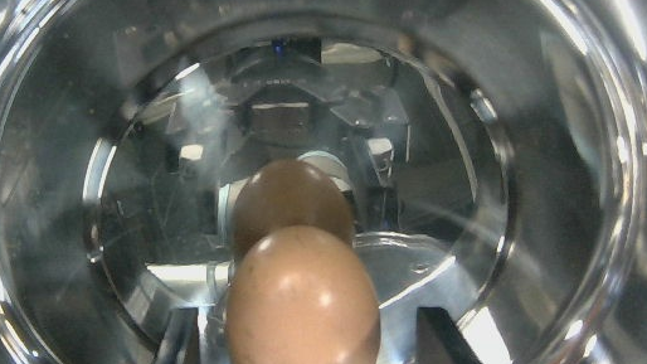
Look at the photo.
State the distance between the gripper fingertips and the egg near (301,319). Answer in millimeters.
Distance from the claw tips to the egg near (301,319) is estimated at 31mm.
